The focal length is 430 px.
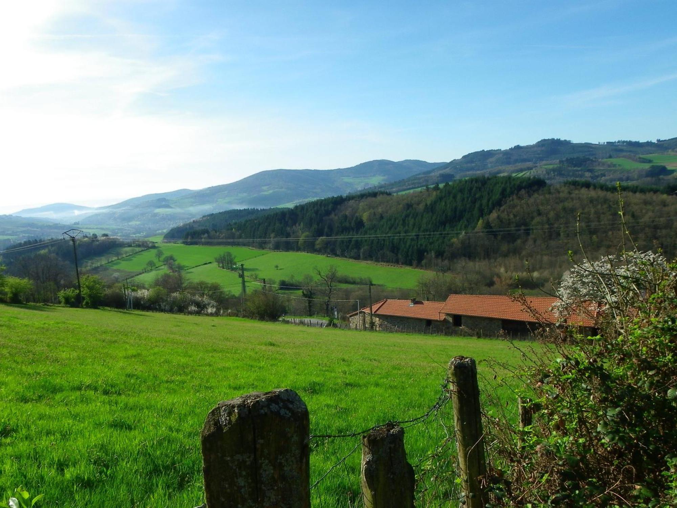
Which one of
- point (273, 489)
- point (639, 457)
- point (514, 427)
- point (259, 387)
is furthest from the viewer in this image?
point (259, 387)

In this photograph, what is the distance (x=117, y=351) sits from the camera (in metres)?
11.9

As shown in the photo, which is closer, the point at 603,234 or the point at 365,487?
the point at 365,487

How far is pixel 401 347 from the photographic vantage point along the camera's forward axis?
1024 inches

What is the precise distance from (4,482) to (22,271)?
90.0 metres

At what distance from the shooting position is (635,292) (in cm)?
348

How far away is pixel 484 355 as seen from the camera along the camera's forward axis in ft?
71.5

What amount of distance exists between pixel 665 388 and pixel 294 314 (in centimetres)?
7221

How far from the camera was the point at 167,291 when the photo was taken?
73.0 m

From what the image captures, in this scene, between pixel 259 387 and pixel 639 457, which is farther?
pixel 259 387

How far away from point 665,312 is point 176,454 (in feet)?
15.1

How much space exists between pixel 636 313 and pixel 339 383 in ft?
22.7

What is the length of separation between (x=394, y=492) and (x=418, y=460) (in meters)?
2.85

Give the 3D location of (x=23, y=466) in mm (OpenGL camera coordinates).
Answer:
(-2895, -1951, -3977)

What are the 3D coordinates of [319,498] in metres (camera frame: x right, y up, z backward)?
(-0.16, -2.02, -3.59)

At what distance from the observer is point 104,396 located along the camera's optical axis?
272 inches

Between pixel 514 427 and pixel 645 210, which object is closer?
pixel 514 427

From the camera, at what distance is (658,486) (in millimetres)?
2451

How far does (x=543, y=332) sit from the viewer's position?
400cm

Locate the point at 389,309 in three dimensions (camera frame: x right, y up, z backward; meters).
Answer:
(7.10, -7.71, -60.22)

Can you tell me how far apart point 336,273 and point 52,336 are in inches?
2588

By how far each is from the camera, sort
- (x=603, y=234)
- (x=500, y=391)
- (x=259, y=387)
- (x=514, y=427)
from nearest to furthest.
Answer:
(x=514, y=427)
(x=259, y=387)
(x=500, y=391)
(x=603, y=234)

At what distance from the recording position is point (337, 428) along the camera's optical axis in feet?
19.5
